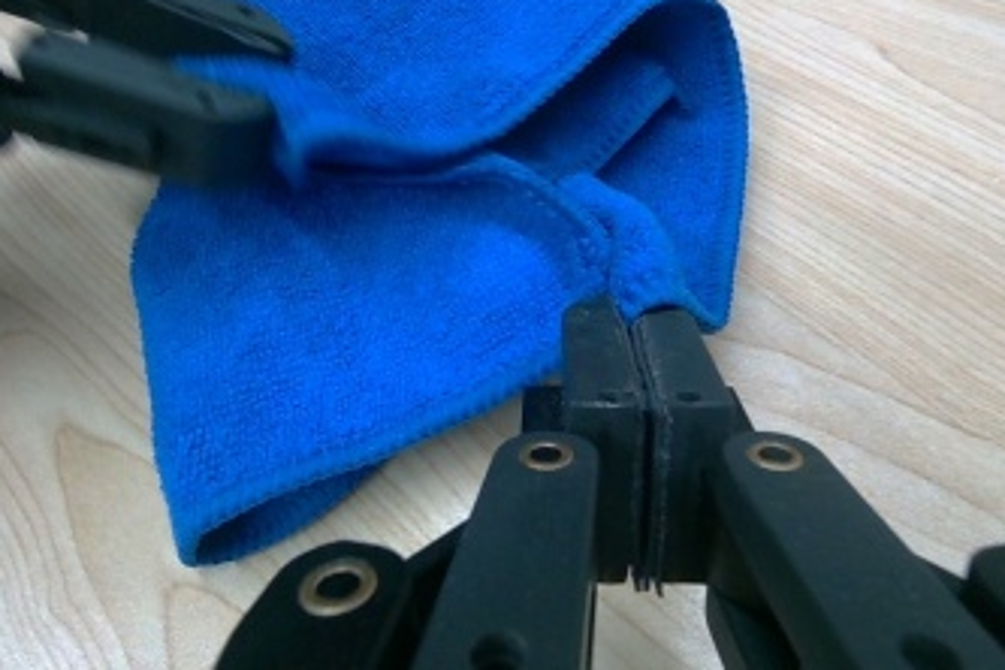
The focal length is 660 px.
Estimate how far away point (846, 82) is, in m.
0.189
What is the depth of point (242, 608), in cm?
12.8
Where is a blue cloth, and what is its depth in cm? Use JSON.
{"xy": [505, 182], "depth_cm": 13.1}
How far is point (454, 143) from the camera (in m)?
0.131
